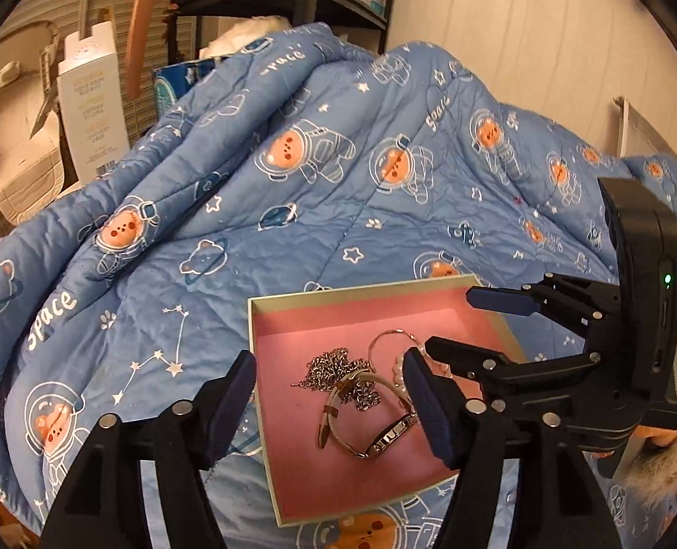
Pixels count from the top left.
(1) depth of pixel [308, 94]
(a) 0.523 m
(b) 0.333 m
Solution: b
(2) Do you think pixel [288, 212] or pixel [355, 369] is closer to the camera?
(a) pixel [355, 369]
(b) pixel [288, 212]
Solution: a
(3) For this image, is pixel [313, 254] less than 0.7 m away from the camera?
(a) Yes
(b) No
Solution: a
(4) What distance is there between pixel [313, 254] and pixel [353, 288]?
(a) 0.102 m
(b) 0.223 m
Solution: a
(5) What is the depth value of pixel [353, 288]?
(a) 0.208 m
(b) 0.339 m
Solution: a
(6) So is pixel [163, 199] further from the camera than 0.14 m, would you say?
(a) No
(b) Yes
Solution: b
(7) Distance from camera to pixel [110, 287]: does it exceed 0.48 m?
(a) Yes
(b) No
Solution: b
